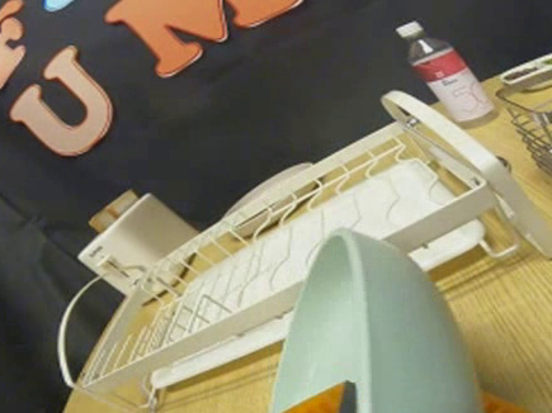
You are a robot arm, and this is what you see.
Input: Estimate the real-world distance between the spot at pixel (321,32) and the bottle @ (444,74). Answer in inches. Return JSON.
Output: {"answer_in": 13}
